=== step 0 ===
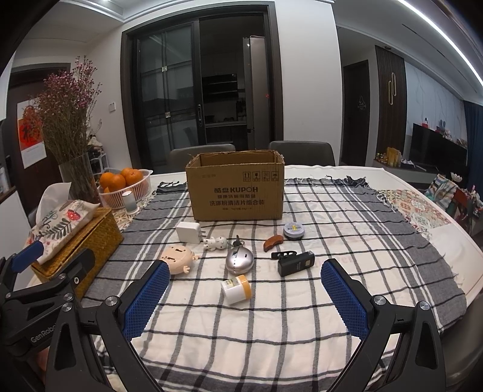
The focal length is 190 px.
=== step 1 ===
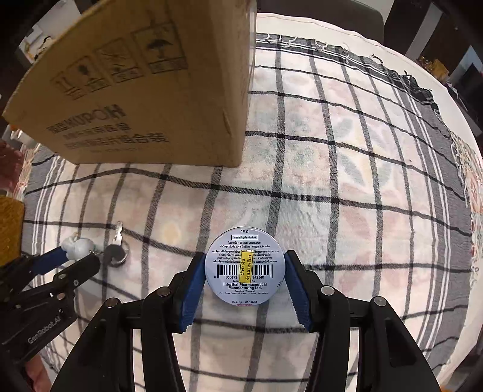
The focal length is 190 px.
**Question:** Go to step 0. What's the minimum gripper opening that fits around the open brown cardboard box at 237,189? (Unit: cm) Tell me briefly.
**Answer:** Probably around 22.9 centimetres.

